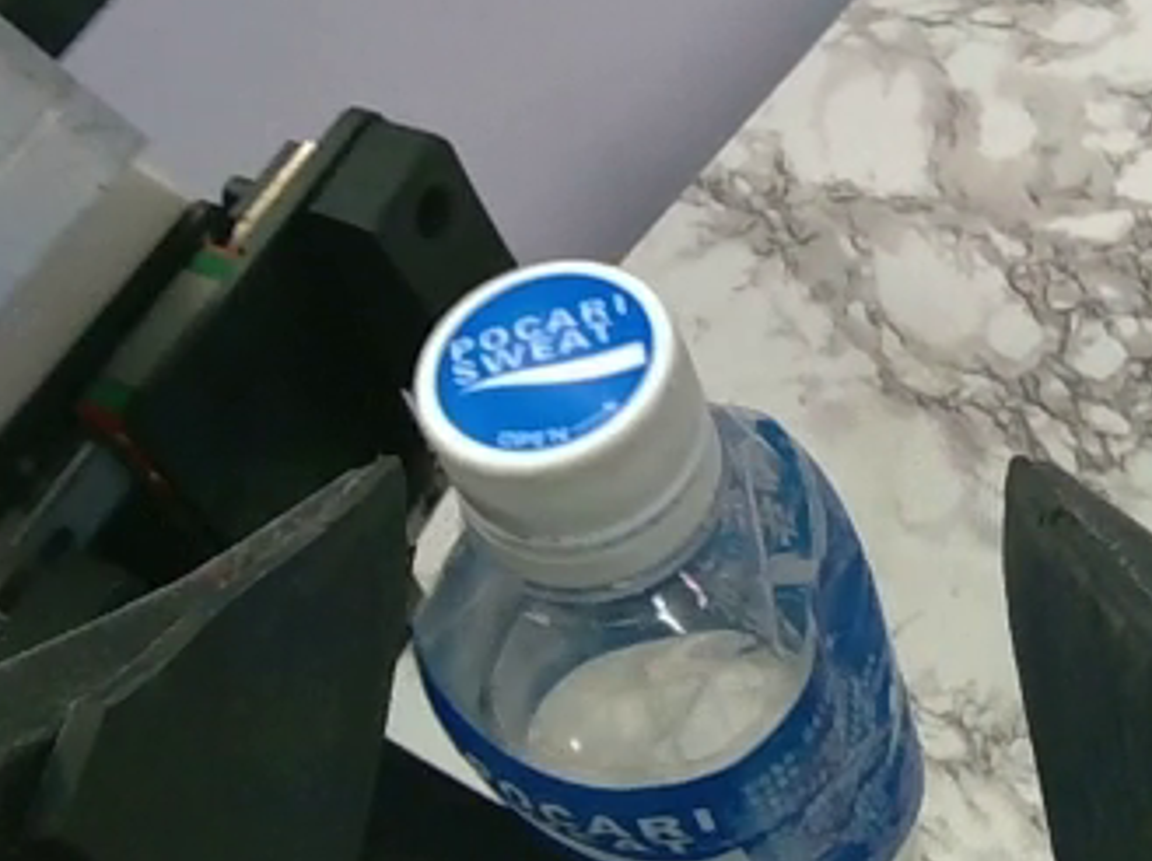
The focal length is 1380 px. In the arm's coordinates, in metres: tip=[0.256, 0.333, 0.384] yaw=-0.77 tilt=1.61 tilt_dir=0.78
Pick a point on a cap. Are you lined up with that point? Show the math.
Cap: pixel (558, 397)
Spot straight below the gripper: (699, 497)
Error right in the image ≈ -0.006 m
Error up in the image ≈ 0.002 m
Image right, in the arm's axes = (cos(yaw), sin(yaw)) = (cos(-0.77), sin(-0.77)) = (0.718, -0.696)
Image up, in the arm's axes = (-sin(yaw), cos(yaw)) = (0.696, 0.718)
Move = error right · image right + error up · image up = -0.006 · (0.718, -0.696) + 0.002 · (0.696, 0.718) = (-0.003, 0.006) m
New position = tip + move = (0.256, 0.333) + (-0.003, 0.006) = (0.253, 0.339) m
Distance to move = √((-0.003)² + 0.006²) = 0.007 m
Lined up (within 0.02 m)? 0.007 < 0.02, so yes
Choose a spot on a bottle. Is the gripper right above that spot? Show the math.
Bottle: pixel (653, 642)
Spot straight below the gripper: (699, 497)
Error right in the image ≈ -0.016 m
Error up in the image ≈ -0.005 m
Image right, in the arm's axes = (cos(yaw), sin(yaw)) = (cos(-0.77), sin(-0.77)) = (0.718, -0.696)
Image up, in the arm's axes = (-sin(yaw), cos(yaw)) = (0.696, 0.718)
Move = error right · image right + error up · image up = -0.016 · (0.718, -0.696) + (-0.005) · (0.696, 0.718) = (-0.015, 0.008) m
New position = tip + move = (0.256, 0.333) + (-0.015, 0.008) = (0.241, 0.341) m
Distance to move = √((-0.015)² + 0.008²) = 0.017 m
Lined up (within 0.02 m)? 0.017 < 0.02, so yes
